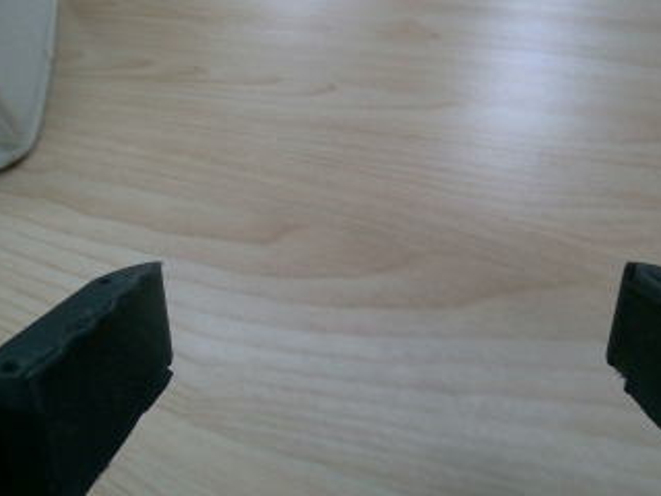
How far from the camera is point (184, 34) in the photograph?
0.291 meters

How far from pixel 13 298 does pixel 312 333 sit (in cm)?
12.2

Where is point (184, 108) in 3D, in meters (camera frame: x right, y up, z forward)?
(-0.078, 0.075, 0.245)

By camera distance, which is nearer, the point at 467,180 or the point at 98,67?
the point at 467,180

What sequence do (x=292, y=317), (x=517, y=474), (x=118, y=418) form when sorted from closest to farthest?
(x=118, y=418) → (x=517, y=474) → (x=292, y=317)

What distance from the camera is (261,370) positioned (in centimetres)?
15.5

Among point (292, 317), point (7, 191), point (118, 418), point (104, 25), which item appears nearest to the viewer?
point (118, 418)

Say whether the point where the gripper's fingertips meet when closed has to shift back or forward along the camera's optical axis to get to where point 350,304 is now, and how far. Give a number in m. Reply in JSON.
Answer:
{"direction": "forward", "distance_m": 0.054}

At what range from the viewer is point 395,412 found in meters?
0.143

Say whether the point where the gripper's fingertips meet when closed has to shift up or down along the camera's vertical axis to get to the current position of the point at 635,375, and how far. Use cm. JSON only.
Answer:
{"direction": "down", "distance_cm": 1.7}

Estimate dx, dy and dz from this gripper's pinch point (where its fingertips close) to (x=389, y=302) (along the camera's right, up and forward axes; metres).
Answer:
(0.008, -0.014, 0.054)

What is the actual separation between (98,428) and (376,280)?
4.59 inches

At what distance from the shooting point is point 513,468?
13.0 centimetres

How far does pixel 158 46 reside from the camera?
285mm

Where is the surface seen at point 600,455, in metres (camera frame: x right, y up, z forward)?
(0.080, -0.062, 0.129)

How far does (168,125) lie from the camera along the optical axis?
0.238 m

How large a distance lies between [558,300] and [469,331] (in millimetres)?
36

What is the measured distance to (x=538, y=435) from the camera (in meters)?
0.134

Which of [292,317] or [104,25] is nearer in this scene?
[292,317]

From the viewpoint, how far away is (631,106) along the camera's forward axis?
0.215m

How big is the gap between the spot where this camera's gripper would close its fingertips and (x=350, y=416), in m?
0.057

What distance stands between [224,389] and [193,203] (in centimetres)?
8.8

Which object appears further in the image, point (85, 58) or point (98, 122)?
point (85, 58)

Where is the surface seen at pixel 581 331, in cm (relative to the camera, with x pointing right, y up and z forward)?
(8.7, -2.9, 15.2)

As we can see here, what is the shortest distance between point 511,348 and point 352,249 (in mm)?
70

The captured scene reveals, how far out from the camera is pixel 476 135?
213 mm

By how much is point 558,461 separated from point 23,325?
0.192 meters
